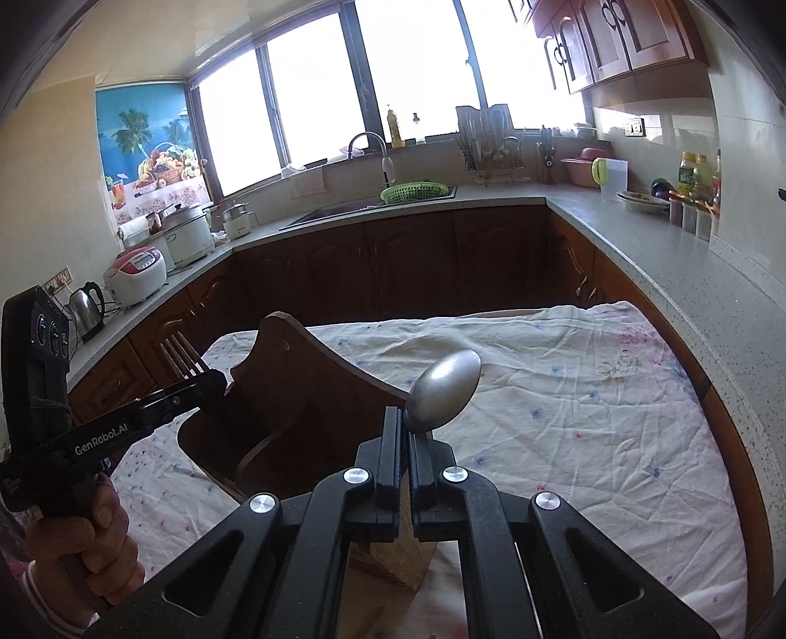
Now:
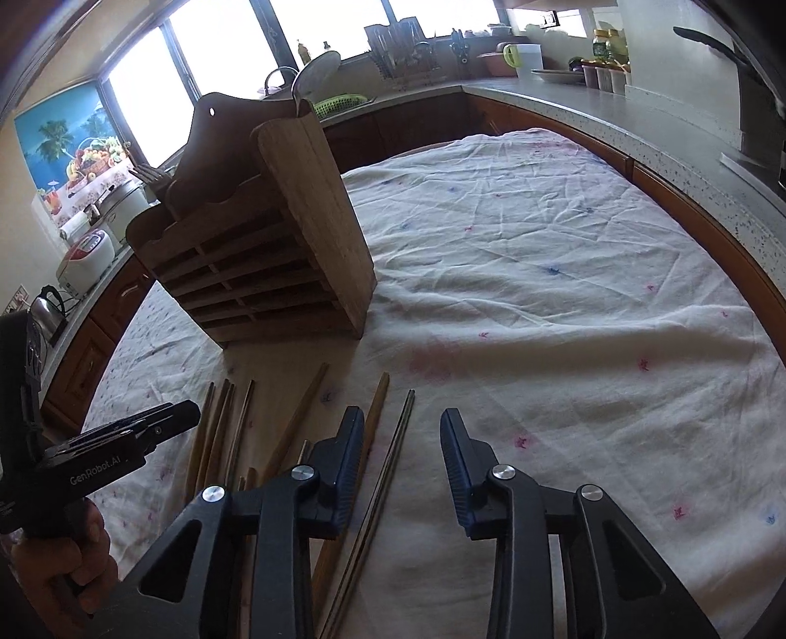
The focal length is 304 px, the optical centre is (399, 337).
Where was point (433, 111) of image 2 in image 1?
[512, 221]
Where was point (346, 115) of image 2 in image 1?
[425, 207]
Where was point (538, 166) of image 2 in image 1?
[623, 384]
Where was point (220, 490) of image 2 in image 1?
on the gripper
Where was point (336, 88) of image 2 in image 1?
[419, 166]
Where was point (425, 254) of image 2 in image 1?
hidden
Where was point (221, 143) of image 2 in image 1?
[297, 393]
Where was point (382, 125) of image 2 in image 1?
[459, 225]
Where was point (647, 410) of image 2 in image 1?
out of view
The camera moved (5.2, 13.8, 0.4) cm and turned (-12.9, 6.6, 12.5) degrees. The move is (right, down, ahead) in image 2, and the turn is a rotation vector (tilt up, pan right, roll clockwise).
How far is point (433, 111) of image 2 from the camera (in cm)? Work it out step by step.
Same point in image 1: (512, 221)
Lens distortion: too large to triangulate
Depth by eye: about 89.2 cm
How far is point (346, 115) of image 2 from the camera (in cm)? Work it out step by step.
Same point in image 1: (425, 207)
Lens distortion: too large to triangulate
Depth by eye: about 89.8 cm
